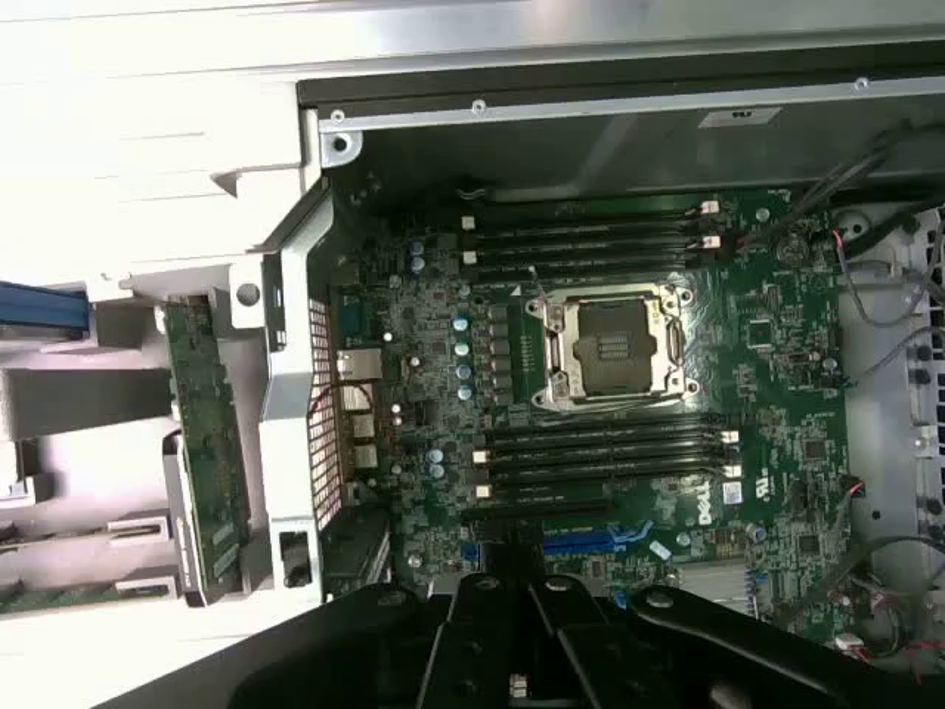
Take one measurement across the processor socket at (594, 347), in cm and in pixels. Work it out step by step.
Physical span ≈ 8.4 cm
Opposite edges: (545, 351), (682, 342)
Apparent span = sqrt((682 - 545)^2 + (351 - 342)^2) = 137 px
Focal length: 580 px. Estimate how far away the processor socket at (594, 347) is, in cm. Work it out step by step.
Distance = focal length * physical span / apparent span = 580 * 8.4 / 137 = 35.6 cm
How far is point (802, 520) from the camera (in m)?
0.357
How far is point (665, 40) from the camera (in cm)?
20.4
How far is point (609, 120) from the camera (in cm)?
24.5
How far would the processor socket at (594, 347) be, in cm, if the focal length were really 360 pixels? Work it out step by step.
Distance = focal length * physical span / apparent span = 360 * 8.4 / 137 = 22.1 cm
